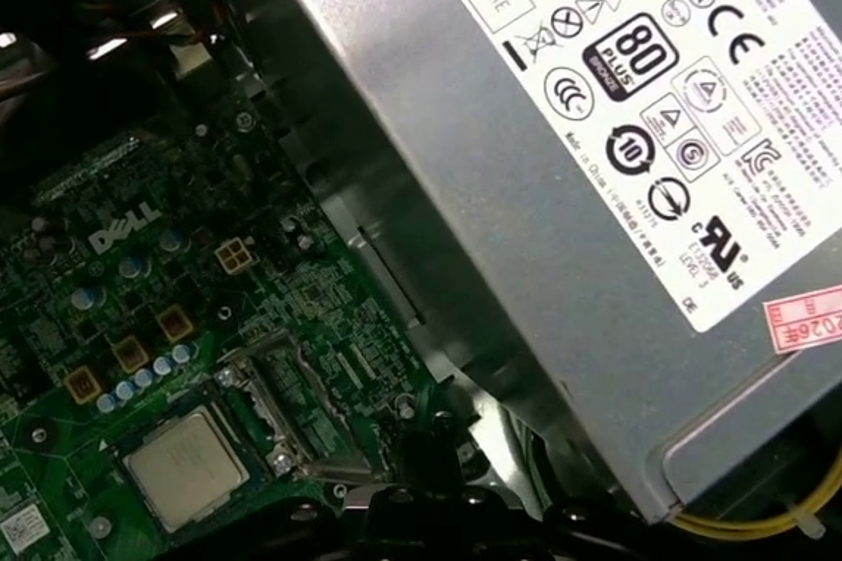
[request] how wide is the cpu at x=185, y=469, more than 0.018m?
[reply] Yes
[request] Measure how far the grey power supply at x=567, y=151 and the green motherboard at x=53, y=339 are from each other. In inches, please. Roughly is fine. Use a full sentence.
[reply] distance from the grey power supply at x=567, y=151 to the green motherboard at x=53, y=339 is roughly 8in
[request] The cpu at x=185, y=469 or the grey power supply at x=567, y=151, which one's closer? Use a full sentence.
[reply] In the comparison between the grey power supply at x=567, y=151 and the cpu at x=185, y=469, the closer to the camera is the grey power supply.
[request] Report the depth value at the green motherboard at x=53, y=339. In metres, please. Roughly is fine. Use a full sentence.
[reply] The z-distance from the camera to the green motherboard at x=53, y=339 is 0.20m.
